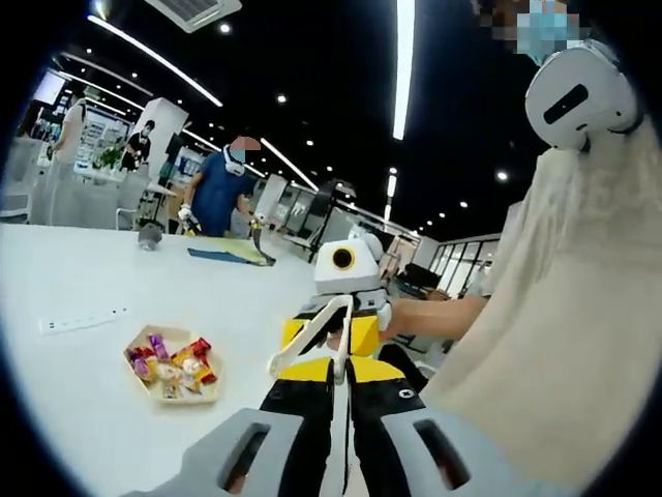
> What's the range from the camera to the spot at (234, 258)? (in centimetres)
Approx. 113.6 cm.
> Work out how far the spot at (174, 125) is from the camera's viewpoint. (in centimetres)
Approx. 332.6 cm.
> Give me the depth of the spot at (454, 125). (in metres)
Approx. 2.095 m.
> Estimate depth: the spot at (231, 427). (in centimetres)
Approx. 4.4 cm.
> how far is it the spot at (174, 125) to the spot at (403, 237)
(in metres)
Approx. 6.468 m.
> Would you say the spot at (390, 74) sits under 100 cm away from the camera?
Nope.
